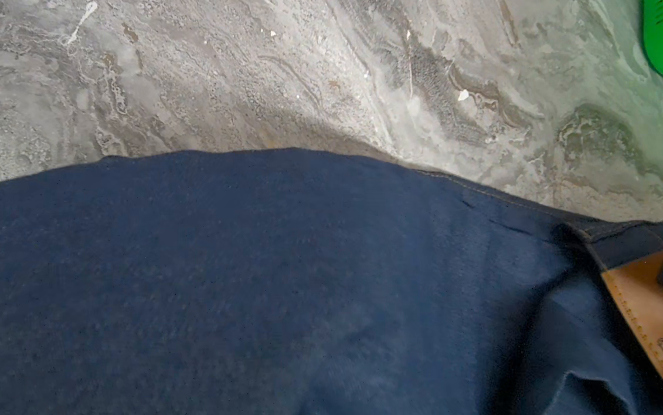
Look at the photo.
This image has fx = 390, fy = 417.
[request] Let me know whether the surface at (339, 99) is farther from the camera than 10 cm.
[reply] Yes
[request] Do you think the surface at (297, 141) or the surface at (628, 303) is closer to the camera?
[reply] The surface at (297, 141)
[request] I want the one farther from the camera, the surface at (512, 240) or the surface at (272, 0).
[reply] The surface at (512, 240)
